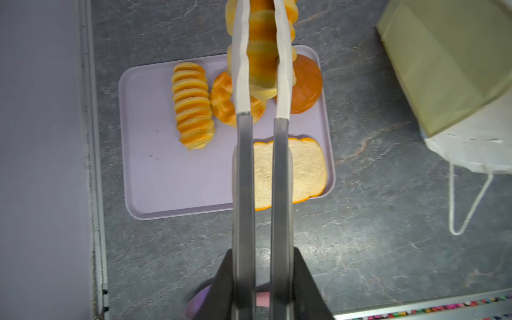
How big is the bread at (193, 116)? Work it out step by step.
True size ≈ 14.4 cm
Edge pixels: (184, 62), (199, 148)
Size in the image = √((199 - 184)² + (148 - 62)²) = 87 px
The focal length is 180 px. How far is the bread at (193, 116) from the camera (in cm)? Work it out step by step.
Depth = focal length × true size / size in the image = 180 × 14.4 / 87 = 29.8 cm
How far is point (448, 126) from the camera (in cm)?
22.9
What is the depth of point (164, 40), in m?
0.361
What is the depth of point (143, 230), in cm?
33.4
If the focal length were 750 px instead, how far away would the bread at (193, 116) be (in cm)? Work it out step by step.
Depth = focal length × true size / size in the image = 750 × 14.4 / 87 = 124.1 cm
